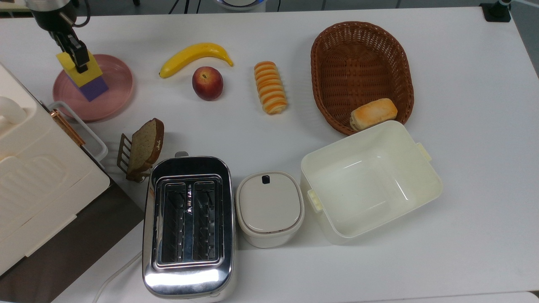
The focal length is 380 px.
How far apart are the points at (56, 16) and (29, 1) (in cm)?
4.9
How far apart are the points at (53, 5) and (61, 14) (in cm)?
3.3
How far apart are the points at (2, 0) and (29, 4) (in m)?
0.052
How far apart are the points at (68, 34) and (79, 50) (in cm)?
3.6
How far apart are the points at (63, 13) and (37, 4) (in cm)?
4.9
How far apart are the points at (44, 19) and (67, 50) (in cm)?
8.4
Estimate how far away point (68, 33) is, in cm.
75.0
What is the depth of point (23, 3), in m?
0.677
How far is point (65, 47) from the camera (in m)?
0.781
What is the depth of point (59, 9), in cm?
72.0
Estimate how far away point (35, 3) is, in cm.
67.1
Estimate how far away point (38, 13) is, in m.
0.699
